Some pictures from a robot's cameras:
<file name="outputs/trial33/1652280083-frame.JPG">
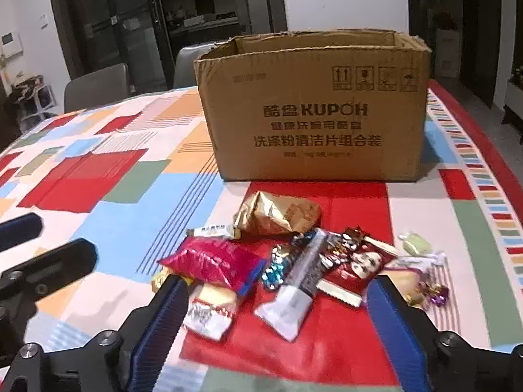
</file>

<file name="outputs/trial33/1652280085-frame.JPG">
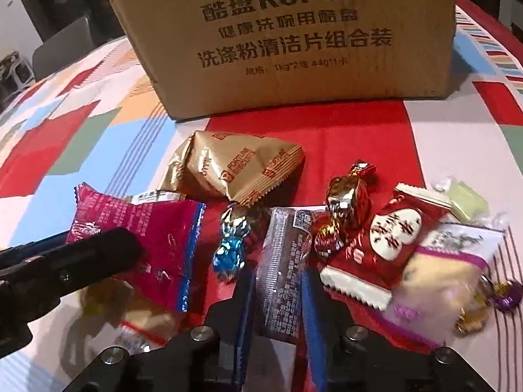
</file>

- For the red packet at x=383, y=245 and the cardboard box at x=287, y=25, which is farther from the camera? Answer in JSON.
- {"result": "cardboard box"}
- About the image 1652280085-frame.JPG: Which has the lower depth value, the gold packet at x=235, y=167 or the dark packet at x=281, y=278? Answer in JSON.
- {"result": "dark packet"}
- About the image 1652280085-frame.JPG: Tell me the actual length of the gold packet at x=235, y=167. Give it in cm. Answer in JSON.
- {"result_cm": 6.6}
